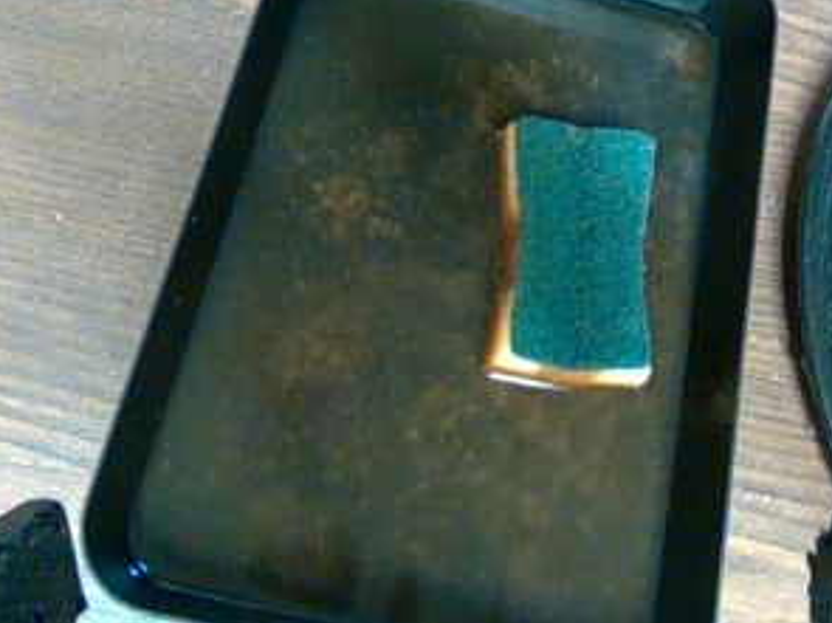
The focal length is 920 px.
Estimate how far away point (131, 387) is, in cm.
27.4
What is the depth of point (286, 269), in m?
0.326
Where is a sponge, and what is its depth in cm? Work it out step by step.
Location: (568, 331)
Opposite edges: (569, 385), (575, 129)
Size in the image = sqrt((575 - 569)**2 + (385 - 129)**2) = 256 px
Actual size ~ 9.1 cm
Distance from the camera = focal length * actual size / size in the image = 920 * 9.1 / 256 = 32.7 cm
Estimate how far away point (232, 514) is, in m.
0.296
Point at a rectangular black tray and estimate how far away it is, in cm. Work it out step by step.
Location: (368, 506)
Opposite edges: (187, 218), (743, 346)
Size in the image = sqrt((743 - 187)**2 + (346 - 218)**2) = 571 px
Actual size ~ 19.2 cm
Distance from the camera = focal length * actual size / size in the image = 920 * 19.2 / 571 = 30.9 cm
